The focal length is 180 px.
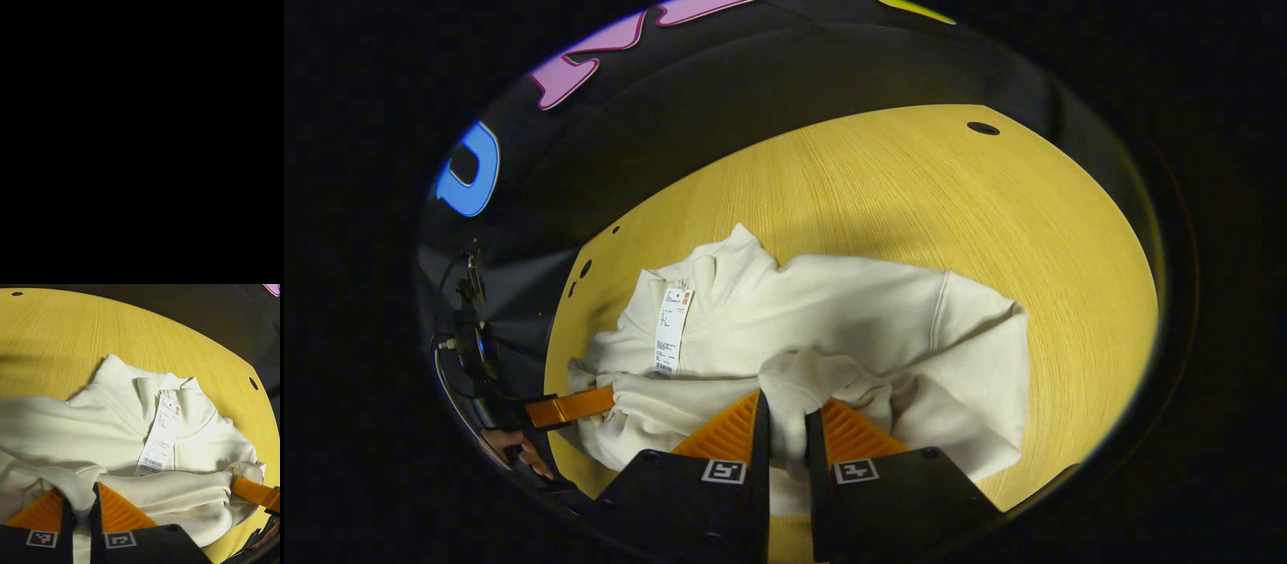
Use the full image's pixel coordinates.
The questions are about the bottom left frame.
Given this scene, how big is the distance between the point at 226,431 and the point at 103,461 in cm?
21.9

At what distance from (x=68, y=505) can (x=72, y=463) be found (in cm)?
5.6

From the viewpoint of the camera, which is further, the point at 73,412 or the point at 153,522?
the point at 73,412

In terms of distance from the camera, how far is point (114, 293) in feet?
0.99

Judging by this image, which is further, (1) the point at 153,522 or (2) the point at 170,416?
(2) the point at 170,416

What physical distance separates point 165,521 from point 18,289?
56.8 centimetres

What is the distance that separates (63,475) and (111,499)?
1.57 inches

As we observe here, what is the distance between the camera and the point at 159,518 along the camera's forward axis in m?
0.15

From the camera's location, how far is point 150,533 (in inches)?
2.62

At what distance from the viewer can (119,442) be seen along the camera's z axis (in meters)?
0.18

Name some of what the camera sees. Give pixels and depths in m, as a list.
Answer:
- cream sweatshirt (41, 431): 0.136 m

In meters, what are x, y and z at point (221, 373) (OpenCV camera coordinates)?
(0.215, -0.131, 0.382)

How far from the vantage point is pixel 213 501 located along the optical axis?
18.0cm

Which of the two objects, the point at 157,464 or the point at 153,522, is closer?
the point at 153,522

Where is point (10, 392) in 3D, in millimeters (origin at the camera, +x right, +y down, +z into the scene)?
(-136, -39, 142)

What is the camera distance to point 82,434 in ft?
0.52

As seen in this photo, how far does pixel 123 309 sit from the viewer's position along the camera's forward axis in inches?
12.39

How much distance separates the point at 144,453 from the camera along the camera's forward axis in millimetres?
187
